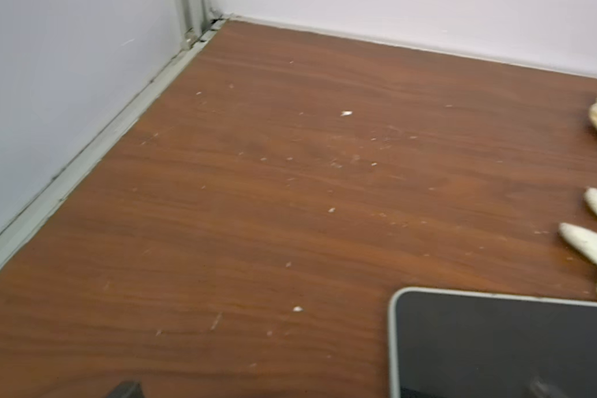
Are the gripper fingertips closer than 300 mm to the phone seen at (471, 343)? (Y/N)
Y
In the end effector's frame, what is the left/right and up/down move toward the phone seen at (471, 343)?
73 mm right, 77 mm down
